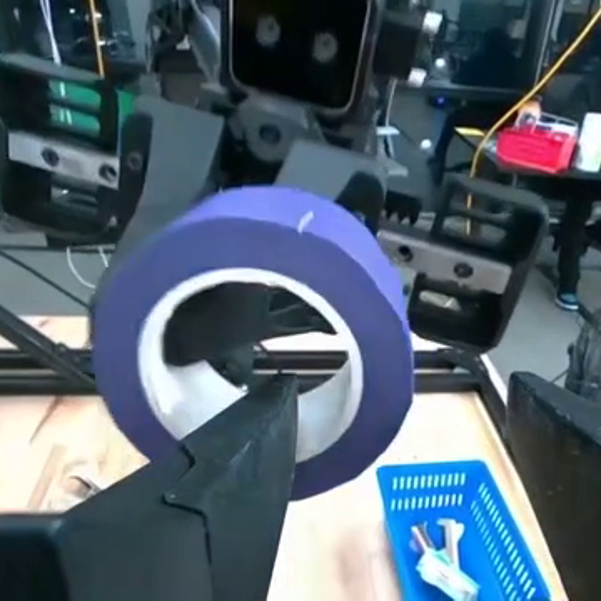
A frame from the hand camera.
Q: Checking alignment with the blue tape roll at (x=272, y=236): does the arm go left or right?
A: left
